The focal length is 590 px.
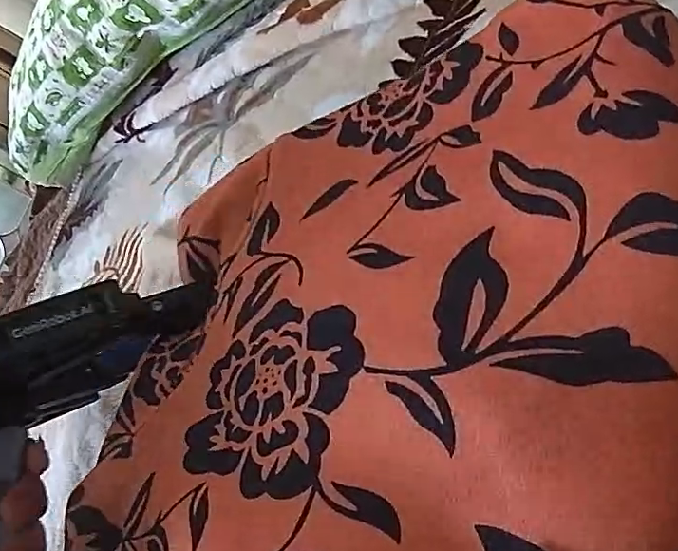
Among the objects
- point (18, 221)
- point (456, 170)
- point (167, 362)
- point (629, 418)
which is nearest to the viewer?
point (629, 418)

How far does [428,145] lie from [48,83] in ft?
1.755

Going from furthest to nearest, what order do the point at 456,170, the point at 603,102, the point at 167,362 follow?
the point at 167,362 → the point at 456,170 → the point at 603,102

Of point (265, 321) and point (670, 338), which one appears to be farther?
point (265, 321)

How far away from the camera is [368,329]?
0.535 feet

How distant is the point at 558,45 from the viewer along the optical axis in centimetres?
17.4

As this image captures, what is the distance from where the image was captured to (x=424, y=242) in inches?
6.56

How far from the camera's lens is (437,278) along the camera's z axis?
6.13 inches

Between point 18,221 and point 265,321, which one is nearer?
point 265,321

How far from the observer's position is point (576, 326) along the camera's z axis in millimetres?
120

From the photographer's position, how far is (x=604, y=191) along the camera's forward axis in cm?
13.3

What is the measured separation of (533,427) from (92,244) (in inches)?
20.38

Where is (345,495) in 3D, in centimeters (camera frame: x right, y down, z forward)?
(0.2, 5.5, 13.9)

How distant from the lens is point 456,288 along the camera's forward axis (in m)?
0.150

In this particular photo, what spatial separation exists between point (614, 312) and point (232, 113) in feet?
1.275

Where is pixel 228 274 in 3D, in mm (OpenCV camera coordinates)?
(-45, -1, 239)

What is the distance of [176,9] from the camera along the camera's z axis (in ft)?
1.670

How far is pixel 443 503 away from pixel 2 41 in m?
1.326

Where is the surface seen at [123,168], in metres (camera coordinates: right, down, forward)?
(-0.227, -0.123, 0.595)

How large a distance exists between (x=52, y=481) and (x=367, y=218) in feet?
0.978

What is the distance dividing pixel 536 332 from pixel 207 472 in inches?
4.51

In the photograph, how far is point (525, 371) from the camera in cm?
12.3

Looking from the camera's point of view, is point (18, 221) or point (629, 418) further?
point (18, 221)
